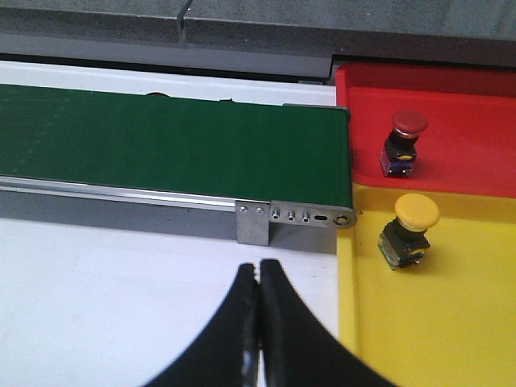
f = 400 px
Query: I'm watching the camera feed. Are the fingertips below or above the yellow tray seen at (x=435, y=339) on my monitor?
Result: The fingertips appear above the yellow tray seen at (x=435, y=339) in the 2D image.
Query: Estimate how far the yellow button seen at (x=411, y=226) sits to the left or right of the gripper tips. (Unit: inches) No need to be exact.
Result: Probably 5 in to the right.
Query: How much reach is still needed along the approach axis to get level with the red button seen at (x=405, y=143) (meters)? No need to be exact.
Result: 0.33 m ahead.
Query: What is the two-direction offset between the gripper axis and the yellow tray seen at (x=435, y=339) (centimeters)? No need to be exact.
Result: Move the gripper 15 cm to the right and 18 cm down.
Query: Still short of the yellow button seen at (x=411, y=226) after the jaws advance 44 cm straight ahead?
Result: No
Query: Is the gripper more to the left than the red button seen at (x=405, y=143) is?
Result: Yes
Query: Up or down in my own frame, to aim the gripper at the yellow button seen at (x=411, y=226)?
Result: Go down.
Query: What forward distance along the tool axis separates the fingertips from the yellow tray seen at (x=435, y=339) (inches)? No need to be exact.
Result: It's 7 in.
